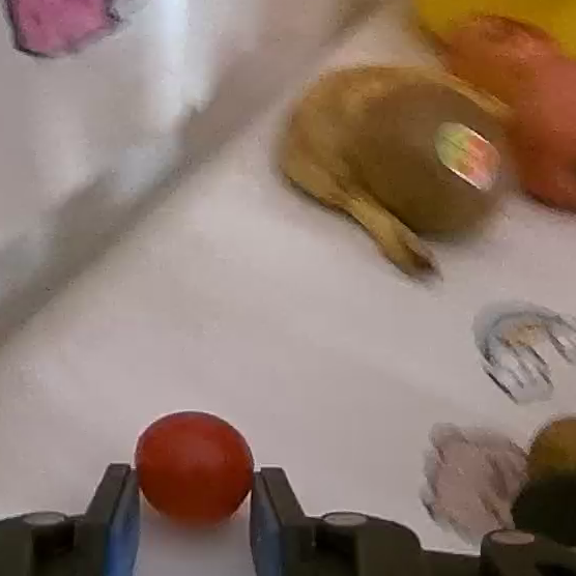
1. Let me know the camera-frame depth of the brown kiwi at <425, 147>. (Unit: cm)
25.2cm
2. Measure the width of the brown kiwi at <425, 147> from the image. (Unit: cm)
5.8cm
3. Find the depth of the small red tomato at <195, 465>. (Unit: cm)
14.9cm
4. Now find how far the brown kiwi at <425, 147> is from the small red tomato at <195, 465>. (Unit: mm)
156mm
